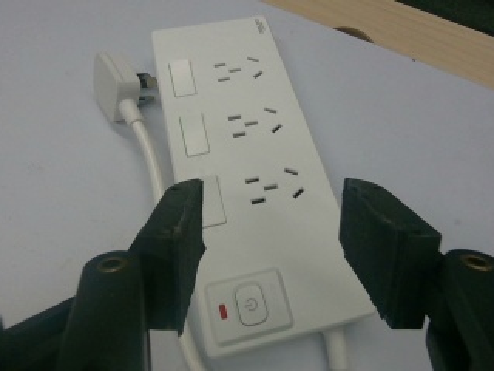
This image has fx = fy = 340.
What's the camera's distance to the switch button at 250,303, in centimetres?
16.0
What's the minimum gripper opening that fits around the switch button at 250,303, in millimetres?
13
